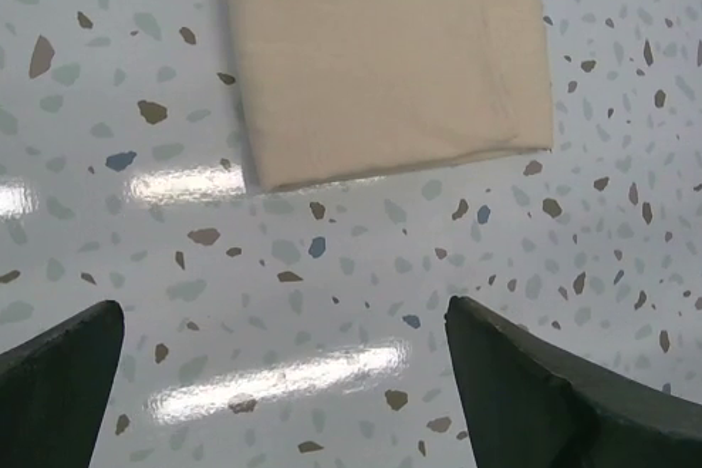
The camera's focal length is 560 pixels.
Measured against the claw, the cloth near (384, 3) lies right.
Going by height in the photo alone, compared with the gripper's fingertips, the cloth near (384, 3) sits higher.
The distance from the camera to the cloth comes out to 39 cm.
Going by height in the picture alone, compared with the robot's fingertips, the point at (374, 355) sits lower.
